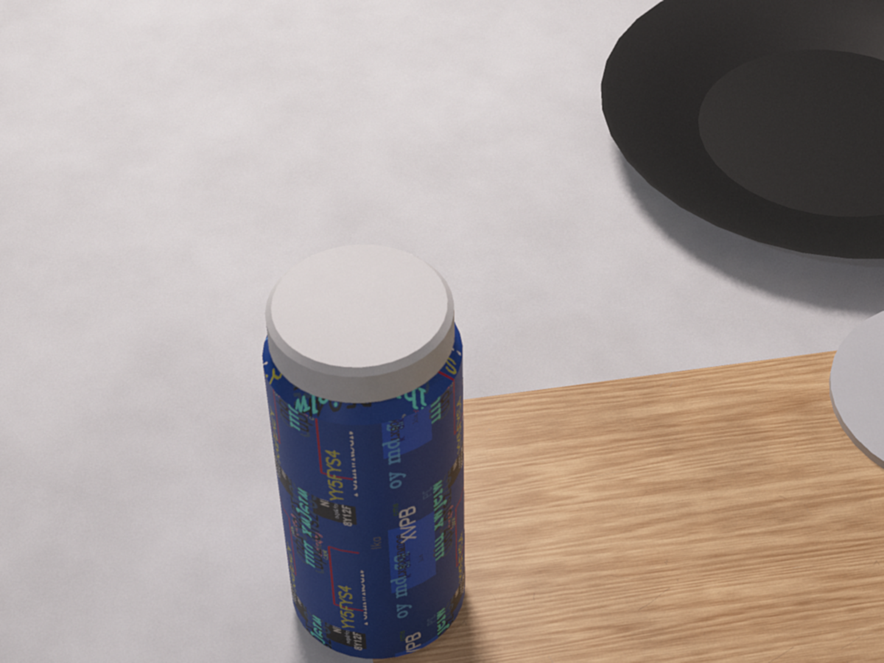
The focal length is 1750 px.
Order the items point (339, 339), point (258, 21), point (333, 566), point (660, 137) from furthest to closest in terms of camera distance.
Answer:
point (258, 21), point (660, 137), point (333, 566), point (339, 339)

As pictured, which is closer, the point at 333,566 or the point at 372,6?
the point at 333,566

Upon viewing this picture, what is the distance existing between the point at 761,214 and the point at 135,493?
0.29 m

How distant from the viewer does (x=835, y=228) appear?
74.7 cm

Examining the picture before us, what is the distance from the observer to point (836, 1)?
857 mm

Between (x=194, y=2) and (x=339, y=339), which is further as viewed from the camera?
(x=194, y=2)

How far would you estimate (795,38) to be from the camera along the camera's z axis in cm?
84.9

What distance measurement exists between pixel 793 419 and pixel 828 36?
250 millimetres

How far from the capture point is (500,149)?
80.3 centimetres

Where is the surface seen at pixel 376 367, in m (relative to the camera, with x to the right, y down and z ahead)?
(-0.019, 0.010, 0.503)

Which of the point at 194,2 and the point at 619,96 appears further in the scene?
the point at 194,2

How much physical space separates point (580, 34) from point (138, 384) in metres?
0.30

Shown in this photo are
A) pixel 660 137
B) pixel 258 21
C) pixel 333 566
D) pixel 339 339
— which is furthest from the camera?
pixel 258 21

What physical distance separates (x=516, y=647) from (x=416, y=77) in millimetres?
332

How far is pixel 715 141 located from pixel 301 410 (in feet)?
1.13

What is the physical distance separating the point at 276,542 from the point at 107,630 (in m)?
0.07

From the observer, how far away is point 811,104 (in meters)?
0.82

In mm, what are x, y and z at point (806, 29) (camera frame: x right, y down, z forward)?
(178, -147, 852)

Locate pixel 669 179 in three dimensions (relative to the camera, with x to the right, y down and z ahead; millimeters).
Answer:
(99, -66, 759)

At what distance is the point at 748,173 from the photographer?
2.565 ft

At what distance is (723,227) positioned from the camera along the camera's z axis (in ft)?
2.40

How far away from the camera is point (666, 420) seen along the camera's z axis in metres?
0.68

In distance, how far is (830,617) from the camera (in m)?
0.61
